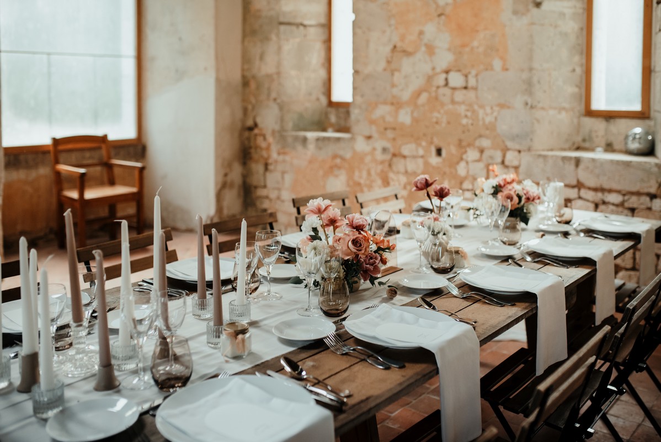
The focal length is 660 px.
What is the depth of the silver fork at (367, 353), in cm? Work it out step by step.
Opposite edges: (326, 336), (399, 368)
Physical size ≈ 22.5 cm
Apparent size = √((399 − 326)² + (368 − 336)²) = 80 px
Depth = focal length × physical size / apparent size = 660 × 22.5 / 80 = 185.6 cm
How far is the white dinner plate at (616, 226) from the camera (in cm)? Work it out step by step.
Opposite edges: (579, 223), (652, 227)
Physical size ≈ 38.9 cm
Apparent size = √((652 − 579)² + (227 − 223)²) = 73 px
Depth = focal length × physical size / apparent size = 660 × 38.9 / 73 = 351.7 cm
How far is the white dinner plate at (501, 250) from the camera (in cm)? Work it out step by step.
Opposite edges: (477, 248), (519, 252)
Physical size ≈ 19.1 cm
Apparent size = √((519 − 477)² + (252 − 248)²) = 42 px
Depth = focal length × physical size / apparent size = 660 × 19.1 / 42 = 300.1 cm
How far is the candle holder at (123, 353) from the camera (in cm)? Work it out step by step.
Opposite edges: (117, 340), (117, 371)
Physical size ≈ 8.2 cm
Apparent size = 371 − 340 = 31 px
Depth = focal length × physical size / apparent size = 660 × 8.2 / 31 = 174.6 cm
